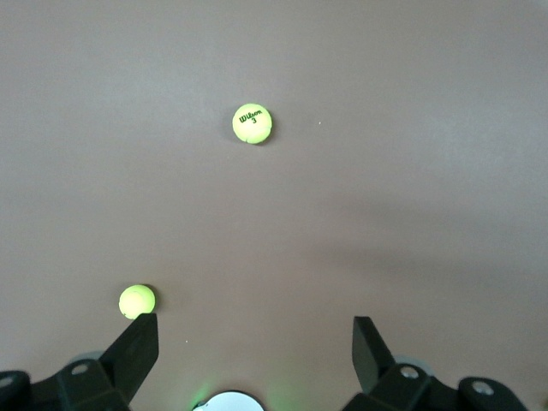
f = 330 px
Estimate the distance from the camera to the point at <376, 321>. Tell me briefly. 0.685 m or so.
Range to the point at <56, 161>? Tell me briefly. 0.652 m, roughly.
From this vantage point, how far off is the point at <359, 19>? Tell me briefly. 0.581 m from the camera.
